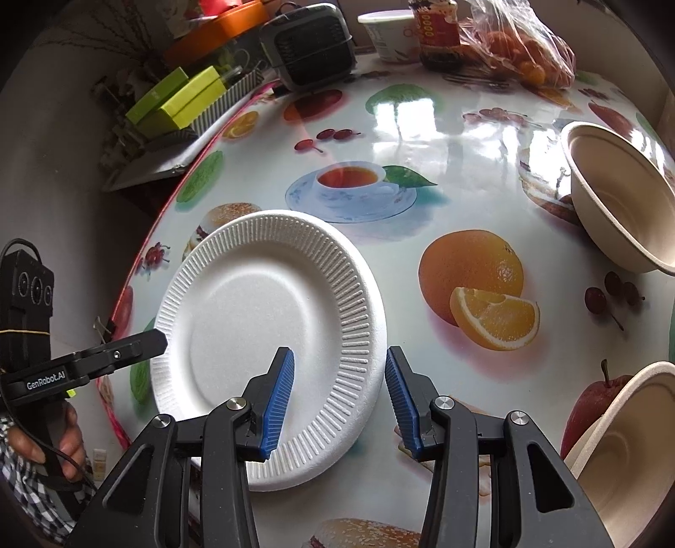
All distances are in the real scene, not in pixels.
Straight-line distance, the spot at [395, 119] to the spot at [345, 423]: 26 cm.
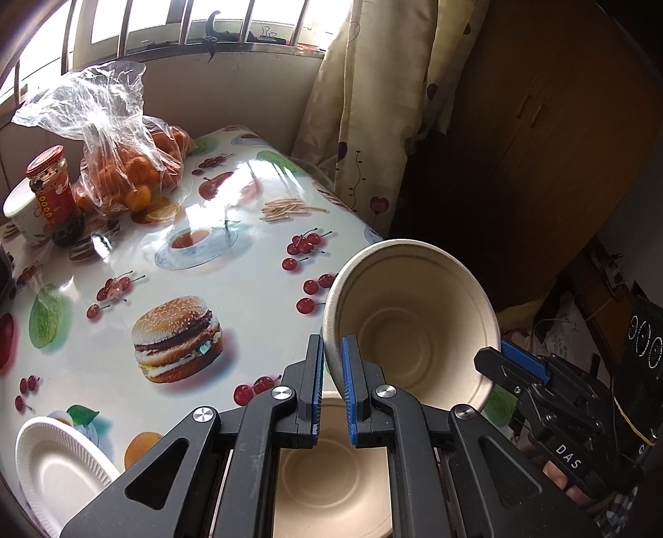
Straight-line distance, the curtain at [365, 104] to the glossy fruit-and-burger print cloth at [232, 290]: 42 cm.
